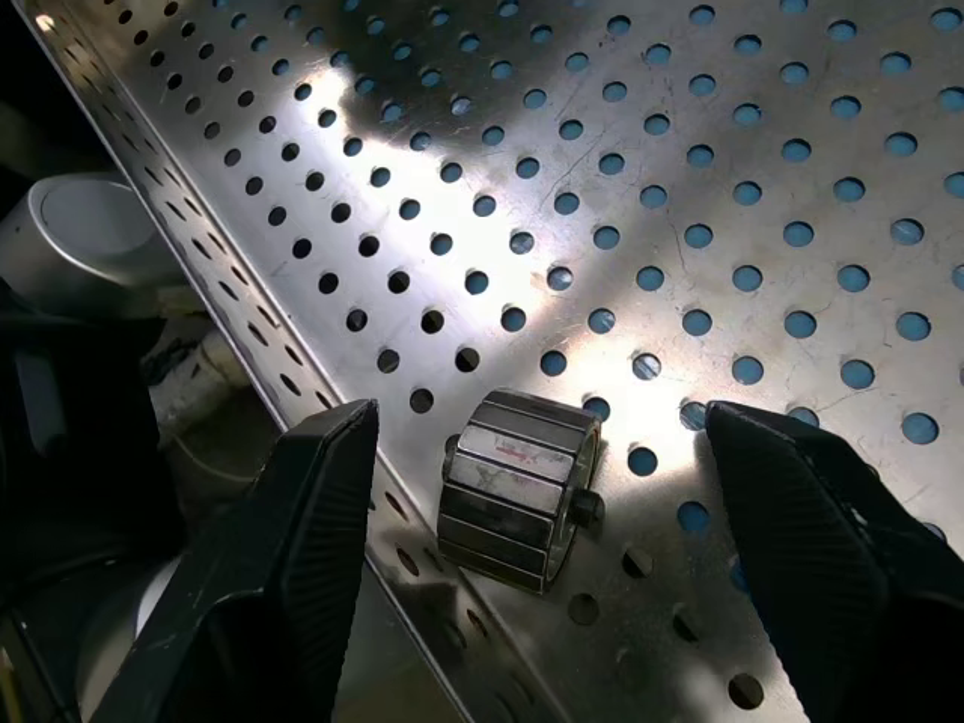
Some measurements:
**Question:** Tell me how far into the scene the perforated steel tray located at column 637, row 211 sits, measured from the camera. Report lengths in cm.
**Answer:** 13.2 cm

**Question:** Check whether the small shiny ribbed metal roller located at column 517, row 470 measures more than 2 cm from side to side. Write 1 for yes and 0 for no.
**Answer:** 1

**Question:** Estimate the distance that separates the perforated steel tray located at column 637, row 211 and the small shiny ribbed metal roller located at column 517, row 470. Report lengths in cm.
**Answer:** 6.6 cm

